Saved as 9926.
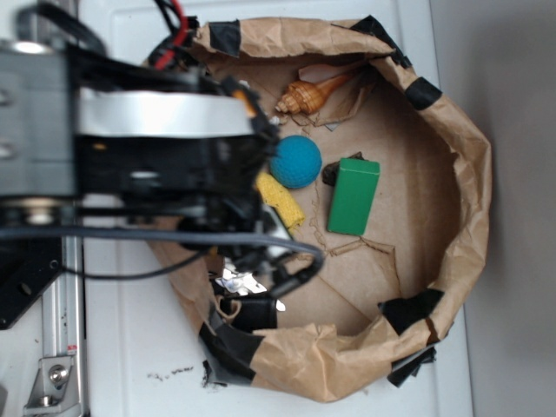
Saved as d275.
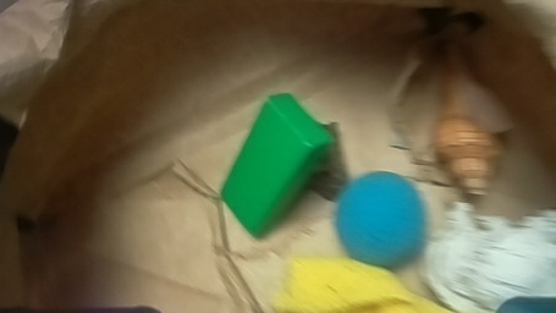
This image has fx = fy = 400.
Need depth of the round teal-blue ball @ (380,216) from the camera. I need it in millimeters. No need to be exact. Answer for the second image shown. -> 169
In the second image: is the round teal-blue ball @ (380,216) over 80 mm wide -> No
